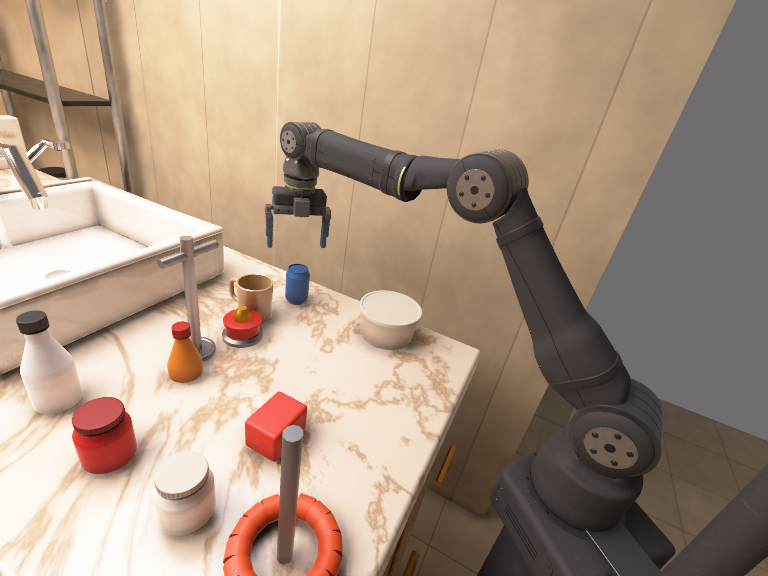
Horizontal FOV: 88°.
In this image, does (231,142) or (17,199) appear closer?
(17,199)

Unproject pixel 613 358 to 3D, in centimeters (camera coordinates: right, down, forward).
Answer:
(33.5, 10.3, 57.6)

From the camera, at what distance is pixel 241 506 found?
1.721 ft

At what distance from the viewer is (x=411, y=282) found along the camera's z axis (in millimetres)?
1253

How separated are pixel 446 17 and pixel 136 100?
1.206 m

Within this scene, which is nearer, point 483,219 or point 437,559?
point 483,219

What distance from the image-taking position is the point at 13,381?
63.8 centimetres

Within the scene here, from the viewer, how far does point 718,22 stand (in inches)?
29.07

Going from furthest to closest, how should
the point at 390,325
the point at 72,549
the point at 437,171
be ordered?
the point at 390,325, the point at 437,171, the point at 72,549

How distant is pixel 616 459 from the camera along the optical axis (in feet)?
1.868

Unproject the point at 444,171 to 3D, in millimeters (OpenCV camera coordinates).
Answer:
(94, -181, 613)

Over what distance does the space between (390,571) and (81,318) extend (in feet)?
2.678

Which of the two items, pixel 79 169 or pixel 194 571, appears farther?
pixel 79 169

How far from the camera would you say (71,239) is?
3.398 feet

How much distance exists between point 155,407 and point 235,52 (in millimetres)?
1086

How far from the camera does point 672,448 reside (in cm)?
200.3

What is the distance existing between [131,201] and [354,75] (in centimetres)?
68.1

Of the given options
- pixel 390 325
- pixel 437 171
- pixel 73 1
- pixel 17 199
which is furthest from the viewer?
pixel 73 1

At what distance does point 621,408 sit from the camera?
1.833 ft

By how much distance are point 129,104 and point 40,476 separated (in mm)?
1458

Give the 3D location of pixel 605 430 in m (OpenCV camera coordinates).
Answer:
(0.317, 0.204, 0.565)

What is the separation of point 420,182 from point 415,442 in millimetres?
430

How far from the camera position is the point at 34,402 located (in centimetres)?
58.2
